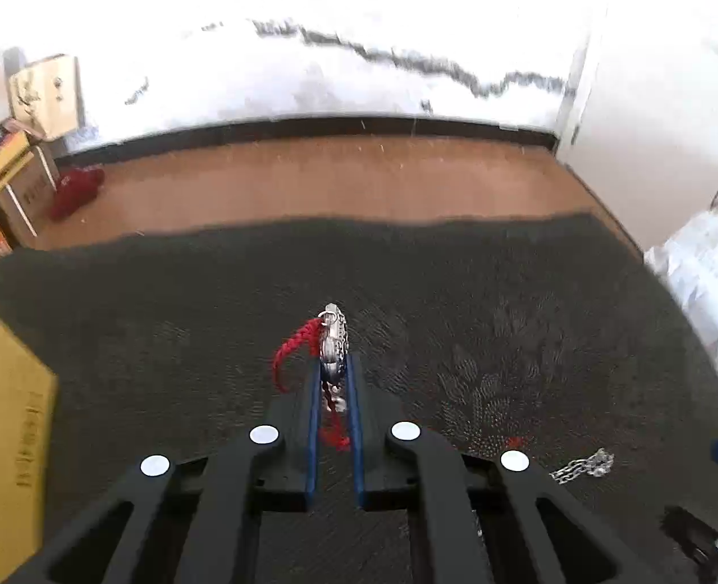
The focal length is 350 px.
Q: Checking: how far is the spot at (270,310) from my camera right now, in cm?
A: 26.6 centimetres
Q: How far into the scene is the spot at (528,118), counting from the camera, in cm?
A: 145.3 centimetres
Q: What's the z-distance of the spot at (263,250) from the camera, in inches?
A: 12.1 inches
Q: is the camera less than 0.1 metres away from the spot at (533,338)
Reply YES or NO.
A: NO
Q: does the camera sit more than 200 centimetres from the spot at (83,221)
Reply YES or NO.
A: NO
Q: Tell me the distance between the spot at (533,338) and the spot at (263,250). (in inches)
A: 9.8 inches
